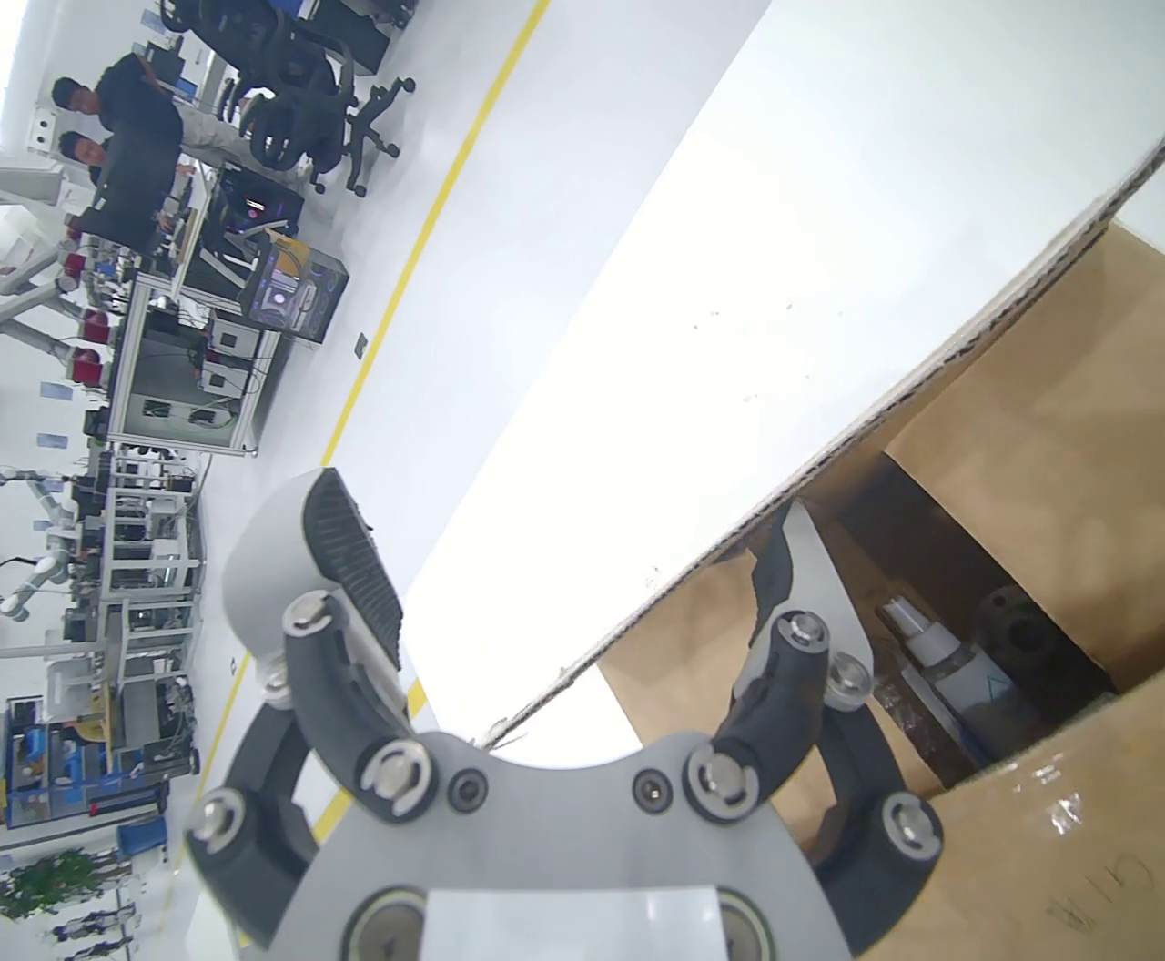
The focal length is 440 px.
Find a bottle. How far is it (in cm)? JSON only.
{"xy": [977, 689], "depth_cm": 24.0}
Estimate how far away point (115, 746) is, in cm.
354.8
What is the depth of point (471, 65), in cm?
188.9
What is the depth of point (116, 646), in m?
3.711
